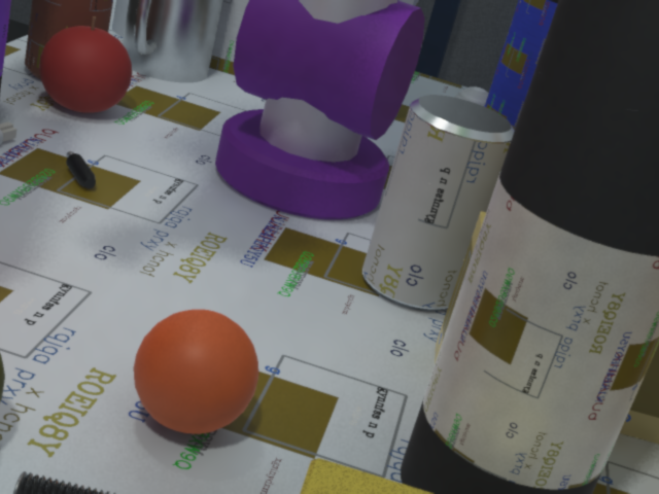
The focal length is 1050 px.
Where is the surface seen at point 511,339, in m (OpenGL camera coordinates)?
(0.074, -0.038, -0.424)

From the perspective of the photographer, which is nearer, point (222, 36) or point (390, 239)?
point (390, 239)

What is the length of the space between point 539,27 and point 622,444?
0.422m

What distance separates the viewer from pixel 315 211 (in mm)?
732

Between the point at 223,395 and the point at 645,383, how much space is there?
24.1 cm

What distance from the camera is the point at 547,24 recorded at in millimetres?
869

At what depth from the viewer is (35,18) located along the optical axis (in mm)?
830

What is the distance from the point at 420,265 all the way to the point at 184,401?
22.1 centimetres

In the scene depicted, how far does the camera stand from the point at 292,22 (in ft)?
2.305

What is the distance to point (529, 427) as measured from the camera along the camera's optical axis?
1.421 ft

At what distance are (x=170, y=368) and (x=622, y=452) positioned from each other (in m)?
0.258

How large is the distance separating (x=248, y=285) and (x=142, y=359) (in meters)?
0.167

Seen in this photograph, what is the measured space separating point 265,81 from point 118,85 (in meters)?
0.130

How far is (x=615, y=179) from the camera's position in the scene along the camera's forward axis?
0.386m

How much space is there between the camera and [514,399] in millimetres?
431

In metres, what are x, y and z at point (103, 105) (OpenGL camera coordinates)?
(-0.170, 0.106, -0.794)

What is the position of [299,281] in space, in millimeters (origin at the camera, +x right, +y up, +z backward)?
(-19, -21, -649)

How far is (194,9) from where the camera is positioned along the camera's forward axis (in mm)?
902

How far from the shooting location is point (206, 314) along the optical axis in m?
0.475
